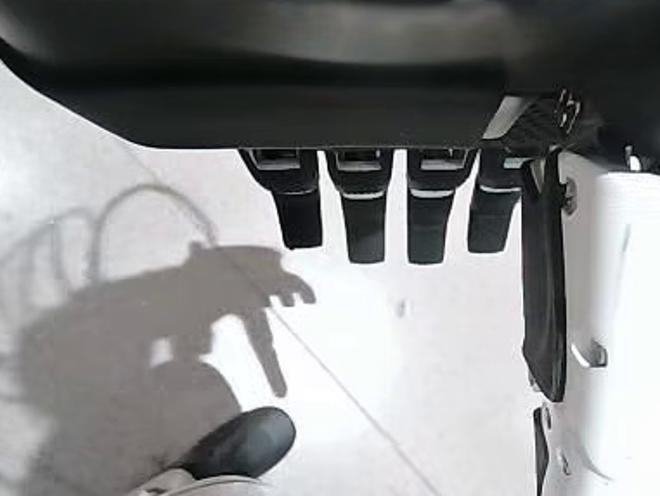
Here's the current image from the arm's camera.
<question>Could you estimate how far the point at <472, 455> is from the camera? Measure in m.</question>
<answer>Estimated at 0.602 m.</answer>
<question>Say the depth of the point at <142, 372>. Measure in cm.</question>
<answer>That's 57.0 cm.</answer>
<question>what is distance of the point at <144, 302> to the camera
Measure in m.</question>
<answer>0.574 m.</answer>
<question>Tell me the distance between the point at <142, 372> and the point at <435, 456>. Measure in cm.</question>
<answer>About 31.8 cm, straight-line.</answer>
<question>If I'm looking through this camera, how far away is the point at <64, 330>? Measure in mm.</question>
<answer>562 mm, roughly.</answer>
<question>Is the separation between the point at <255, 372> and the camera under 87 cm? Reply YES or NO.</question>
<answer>YES</answer>
